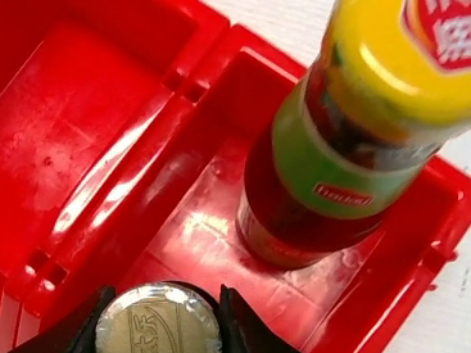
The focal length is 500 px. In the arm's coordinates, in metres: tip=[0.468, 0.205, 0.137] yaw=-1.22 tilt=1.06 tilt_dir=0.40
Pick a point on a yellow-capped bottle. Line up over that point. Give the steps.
Yellow-capped bottle: pixel (433, 37)
Spot straight below the gripper: (167, 299)
Gap right in the image ≈ 0.051 m
Gap up in the image ≈ 0.036 m
Image right, in the arm's axes = (cos(yaw), sin(yaw)) = (cos(-1.22), sin(-1.22)) = (0.344, -0.939)
Image up, in the arm's axes = (-sin(yaw), cos(yaw)) = (0.939, 0.344)
Move = gap right × image right + gap up × image up = 0.051 × (0.344, -0.939) + 0.036 × (0.939, 0.344) = (0.051, -0.036) m
Target = tip + move = (0.468, 0.205) + (0.051, -0.036) = (0.519, 0.169) m
Distance to move = √(0.051² + (-0.036)²) = 0.062 m
Lined up before moving (within 0.02 m)? 0.062 ≥ 0.02, so no
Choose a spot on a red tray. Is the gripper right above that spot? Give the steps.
Red tray: pixel (32, 140)
Spot straight below the gripper: (167, 299)
Gap right in the image ≈ -0.091 m
Gap up in the image ≈ 0.094 m
Image right, in the arm's axes = (cos(yaw), sin(yaw)) = (cos(-1.22), sin(-1.22)) = (0.344, -0.939)
Image up, in the arm's axes = (-sin(yaw), cos(yaw)) = (0.939, 0.344)
Move = gap right × image right + gap up × image up = -0.091 × (0.344, -0.939) + 0.094 × (0.939, 0.344) = (0.057, 0.118) m
Target = tip + move = (0.468, 0.205) + (0.057, 0.118) = (0.525, 0.323) m
Distance to move = √(0.057² + 0.118²) = 0.131 m
Lined up (within 0.02 m)? 0.131 ≥ 0.02, so no
